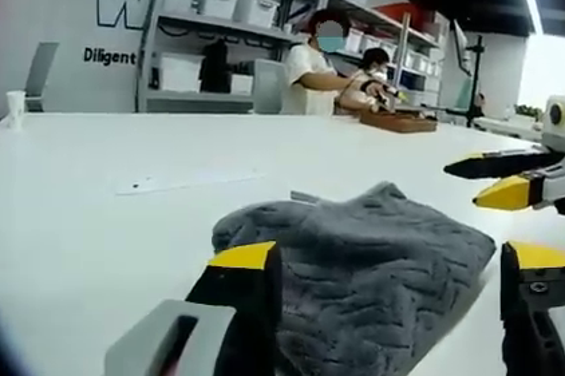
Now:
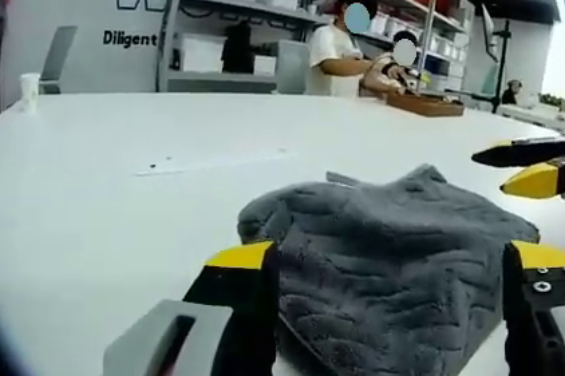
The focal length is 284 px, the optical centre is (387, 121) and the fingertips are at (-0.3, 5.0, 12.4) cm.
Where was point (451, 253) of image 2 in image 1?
[398, 262]
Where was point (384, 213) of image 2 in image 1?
[338, 227]
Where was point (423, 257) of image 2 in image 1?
[373, 266]
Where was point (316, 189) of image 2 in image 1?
[278, 206]
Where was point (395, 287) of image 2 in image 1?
[346, 291]
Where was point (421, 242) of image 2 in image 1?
[370, 253]
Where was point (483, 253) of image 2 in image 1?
[429, 262]
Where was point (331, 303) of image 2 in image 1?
[290, 304]
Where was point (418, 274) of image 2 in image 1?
[367, 281]
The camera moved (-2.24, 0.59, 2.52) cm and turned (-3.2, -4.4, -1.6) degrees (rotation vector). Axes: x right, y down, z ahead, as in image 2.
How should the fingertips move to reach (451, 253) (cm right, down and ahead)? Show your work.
Match in image 1: (398, 262)
Lens distortion: too large to triangulate
Estimated depth ≈ 17.4 cm
Right of the camera ≈ 4.3 cm
Down from the camera ≈ 8.9 cm
Offset = (right, down, depth) - fingertips = (4.3, 8.9, 17.4) - (-0.3, 5.0, 12.4) = (4.6, 3.9, 5.0) cm
Between the fingers? no
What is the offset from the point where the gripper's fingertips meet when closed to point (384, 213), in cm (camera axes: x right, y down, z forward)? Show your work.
Match in image 1: (338, 227)
Lens distortion: too large to triangulate
Estimated depth ≈ 20.0 cm
Right of the camera ≈ -0.2 cm
Down from the camera ≈ 6.7 cm
Offset = (right, down, depth) - fingertips = (-0.2, 6.7, 20.0) - (-0.3, 5.0, 12.4) = (0.1, 1.7, 7.6) cm
Between the fingers? no
